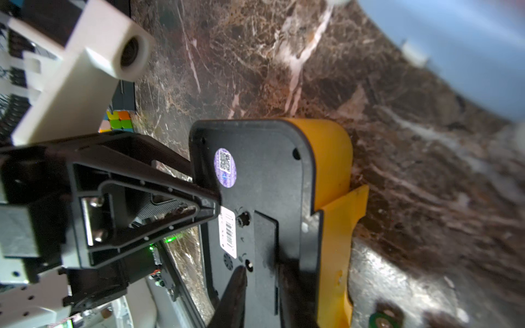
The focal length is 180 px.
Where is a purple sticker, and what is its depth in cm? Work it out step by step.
Location: (223, 161)
Edges: (221, 148), (229, 187)
Size in the image = √((229 − 221)² + (187 − 148)²) = 40 px
Actual size ≈ 2.3 cm
Distance from the camera = focal length × actual size ÷ size in the image = 180 × 2.3 ÷ 40 = 10.3 cm
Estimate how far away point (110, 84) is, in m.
0.125
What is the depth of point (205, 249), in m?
0.148
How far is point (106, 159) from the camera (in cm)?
10.0
